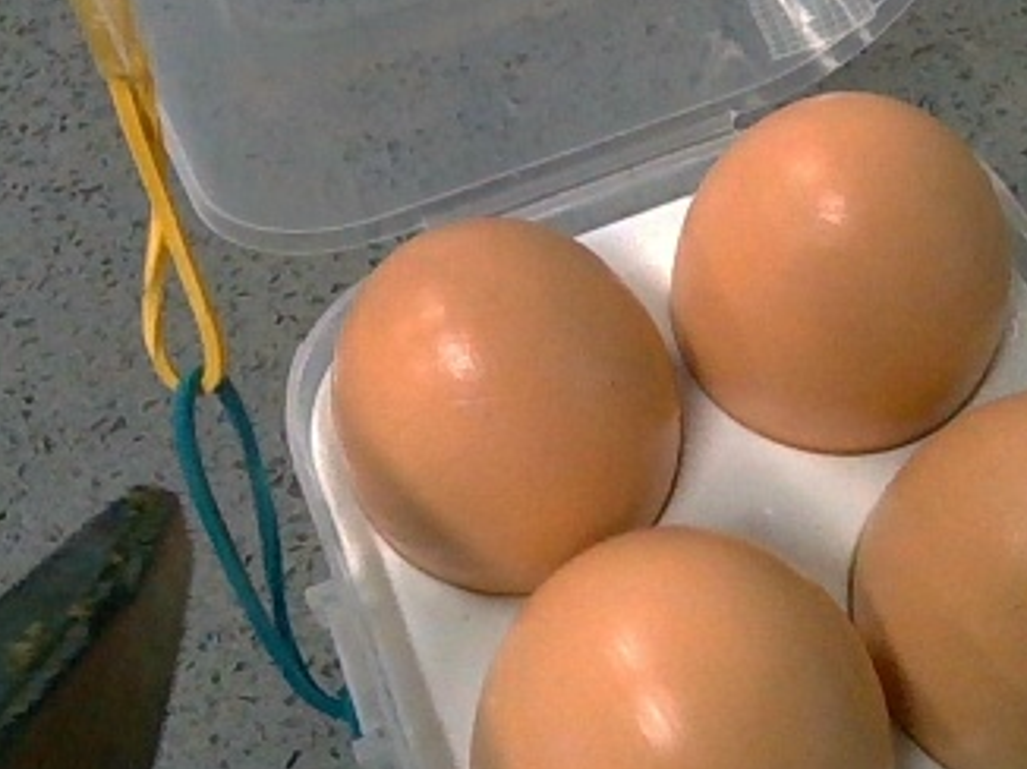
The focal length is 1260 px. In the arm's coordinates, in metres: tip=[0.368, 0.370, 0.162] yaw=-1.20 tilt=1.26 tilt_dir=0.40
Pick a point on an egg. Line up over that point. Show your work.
Egg: pixel (682, 751)
Going straight down, the gripper lands at: (599, 633)
Offset right in the picture ≈ 0.007 m
Offset up in the picture ≈ -0.010 m
Picture right, in the arm's axes = (cos(yaw), sin(yaw)) = (cos(-1.20), sin(-1.20)) = (0.362, -0.932)
Picture up, in the arm's axes = (-sin(yaw), cos(yaw)) = (0.932, 0.362)
Move = offset right × picture right + offset up × picture up = 0.007 × (0.362, -0.932) + (-0.010) × (0.932, 0.362) = (-0.007, -0.010) m
Goal = tip + move = (0.368, 0.370) + (-0.007, -0.010) = (0.361, 0.360) m
Distance to move = √((-0.007)² + (-0.010)²) = 0.012 m
Lined up before moving (within 0.02 m)? 0.012 < 0.02, so yes
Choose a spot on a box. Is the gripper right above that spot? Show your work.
Box: pixel (763, 480)
Going straight down, the gripper lands at: (599, 633)
Offset right in the picture ≈ 0.021 m
Offset up in the picture ≈ 0.031 m
Picture right, in the arm's axes = (cos(yaw), sin(yaw)) = (cos(-1.20), sin(-1.20)) = (0.362, -0.932)
Picture up, in the arm's axes = (-sin(yaw), cos(yaw)) = (0.932, 0.362)
Move = offset right × picture right + offset up × picture up = 0.021 × (0.362, -0.932) + 0.031 × (0.932, 0.362) = (0.036, -0.008) m
Goal = tip + move = (0.368, 0.370) + (0.036, -0.008) = (0.404, 0.362) m
Distance to move = √(0.036² + (-0.008)²) = 0.037 m
Lined up (within 0.02 m)? 0.037 ≥ 0.02, so no
